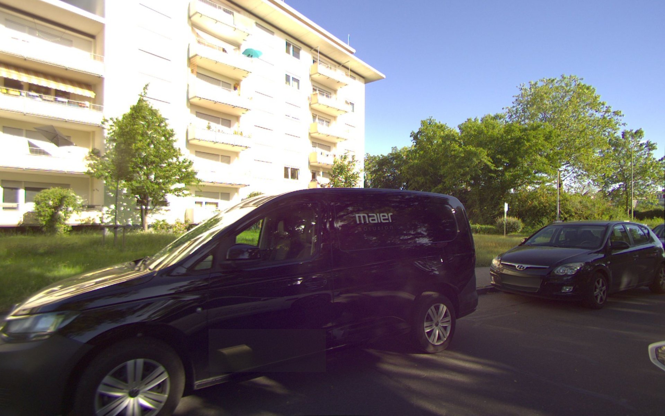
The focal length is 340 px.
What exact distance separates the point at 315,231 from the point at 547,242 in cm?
541

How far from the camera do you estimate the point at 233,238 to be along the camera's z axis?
2671mm

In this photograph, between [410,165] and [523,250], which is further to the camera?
[410,165]

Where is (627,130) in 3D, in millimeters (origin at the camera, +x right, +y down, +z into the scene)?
(34312, -8956, 39953)

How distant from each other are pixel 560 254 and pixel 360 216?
4408 millimetres

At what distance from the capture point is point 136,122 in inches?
469

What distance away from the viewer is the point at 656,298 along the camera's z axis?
245 inches

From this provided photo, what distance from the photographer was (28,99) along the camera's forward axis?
17.6 metres

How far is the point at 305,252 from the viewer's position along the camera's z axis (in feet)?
10.0

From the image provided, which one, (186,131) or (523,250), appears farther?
(186,131)

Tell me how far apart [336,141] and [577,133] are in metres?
22.6

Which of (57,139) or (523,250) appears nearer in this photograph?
(523,250)

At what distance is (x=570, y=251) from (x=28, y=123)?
83.0ft

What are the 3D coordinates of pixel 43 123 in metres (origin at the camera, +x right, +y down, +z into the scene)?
(-15.32, -4.38, 17.92)

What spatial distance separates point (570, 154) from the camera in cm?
3369

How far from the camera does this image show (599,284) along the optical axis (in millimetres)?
5954

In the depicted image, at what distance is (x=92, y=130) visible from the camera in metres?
20.9

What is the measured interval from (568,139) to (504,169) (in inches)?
334

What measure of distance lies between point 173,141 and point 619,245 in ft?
64.3

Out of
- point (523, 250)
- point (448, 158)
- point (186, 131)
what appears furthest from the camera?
point (448, 158)

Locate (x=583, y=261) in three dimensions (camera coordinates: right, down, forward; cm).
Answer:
(416, 83, 572)

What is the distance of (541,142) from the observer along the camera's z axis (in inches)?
1161

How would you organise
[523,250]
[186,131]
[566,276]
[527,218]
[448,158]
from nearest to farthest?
[566,276] < [523,250] < [186,131] < [527,218] < [448,158]
